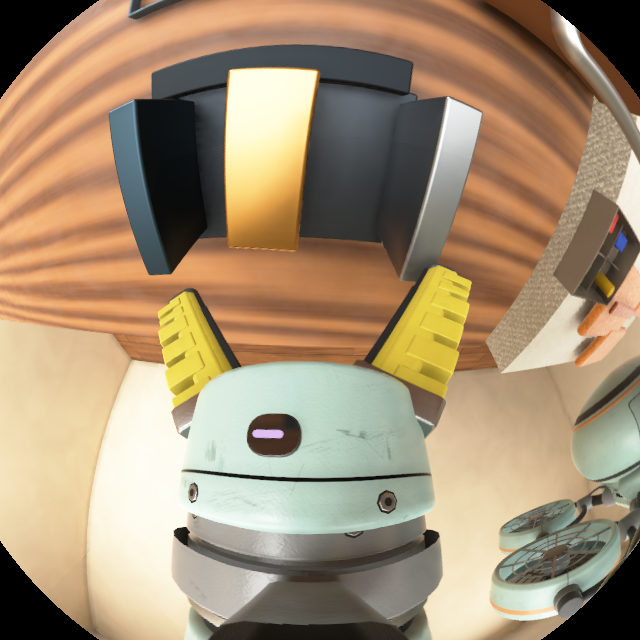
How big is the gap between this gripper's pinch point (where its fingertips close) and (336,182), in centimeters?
8.6

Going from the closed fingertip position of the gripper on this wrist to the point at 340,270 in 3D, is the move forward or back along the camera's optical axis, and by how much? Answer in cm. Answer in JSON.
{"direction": "forward", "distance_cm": 9.8}

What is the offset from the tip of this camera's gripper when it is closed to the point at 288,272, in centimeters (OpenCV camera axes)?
(-2.4, -3.3, 9.8)

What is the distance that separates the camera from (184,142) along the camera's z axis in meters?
0.095

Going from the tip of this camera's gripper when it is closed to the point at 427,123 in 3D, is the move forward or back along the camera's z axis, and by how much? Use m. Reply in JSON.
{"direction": "back", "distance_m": 0.045}

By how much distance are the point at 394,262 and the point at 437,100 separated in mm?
93

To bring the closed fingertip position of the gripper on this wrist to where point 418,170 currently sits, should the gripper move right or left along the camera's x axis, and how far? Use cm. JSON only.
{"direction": "right", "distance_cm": 5.3}

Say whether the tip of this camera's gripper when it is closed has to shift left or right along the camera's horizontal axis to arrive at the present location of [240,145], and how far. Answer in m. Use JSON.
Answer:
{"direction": "left", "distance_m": 0.031}

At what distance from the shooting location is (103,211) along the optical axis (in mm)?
144

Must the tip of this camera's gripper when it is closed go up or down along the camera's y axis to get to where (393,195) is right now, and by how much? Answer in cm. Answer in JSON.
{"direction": "up", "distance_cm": 6.5}

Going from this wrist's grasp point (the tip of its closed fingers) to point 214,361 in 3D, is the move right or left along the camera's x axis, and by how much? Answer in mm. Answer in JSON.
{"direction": "left", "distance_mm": 30}

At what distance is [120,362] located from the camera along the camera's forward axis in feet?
4.931

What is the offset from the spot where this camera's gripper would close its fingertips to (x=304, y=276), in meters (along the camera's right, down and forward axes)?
(-0.009, -0.029, 0.102)

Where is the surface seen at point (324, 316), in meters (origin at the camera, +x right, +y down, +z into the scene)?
(0.005, -0.004, 0.260)

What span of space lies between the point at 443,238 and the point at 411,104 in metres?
0.080

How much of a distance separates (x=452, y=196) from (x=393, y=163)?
56 mm

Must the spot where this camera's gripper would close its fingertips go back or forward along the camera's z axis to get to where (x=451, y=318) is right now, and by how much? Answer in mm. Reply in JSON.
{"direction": "back", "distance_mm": 40}

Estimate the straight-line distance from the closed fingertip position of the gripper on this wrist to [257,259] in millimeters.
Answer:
110

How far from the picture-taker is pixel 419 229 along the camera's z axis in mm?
100

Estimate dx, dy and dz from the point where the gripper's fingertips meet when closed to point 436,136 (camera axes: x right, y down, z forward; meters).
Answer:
(0.055, -0.066, -0.049)
